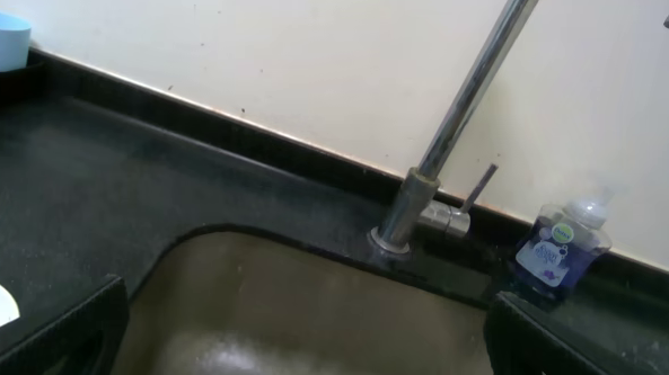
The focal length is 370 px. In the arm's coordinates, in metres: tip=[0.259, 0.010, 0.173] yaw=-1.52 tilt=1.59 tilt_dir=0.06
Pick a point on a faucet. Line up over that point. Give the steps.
Faucet: at (455, 128)
Going straight down, the gripper lands: below the image
Offset right in the image ~ 0.153 m
Offset up in the image ~ 0.284 m
Image right, in the arm's axes = (cos(yaw), sin(yaw)) = (cos(-1.52), sin(-1.52)) = (0.051, -0.999)
Image up, in the arm's axes = (-sin(yaw), cos(yaw)) = (0.999, 0.051)
Move = offset right * image right + offset up * image up = 0.153 * (0.051, -0.999) + 0.284 * (0.999, 0.051) = (0.292, -0.138) m
Goal = tip + move = (0.259, 0.010) + (0.292, -0.138) = (0.551, -0.128) m
Distance to move = sqrt(0.292**2 + (-0.138)**2) = 0.323 m
Lined up before moving (within 0.02 m)? 0.323 >= 0.02, so no
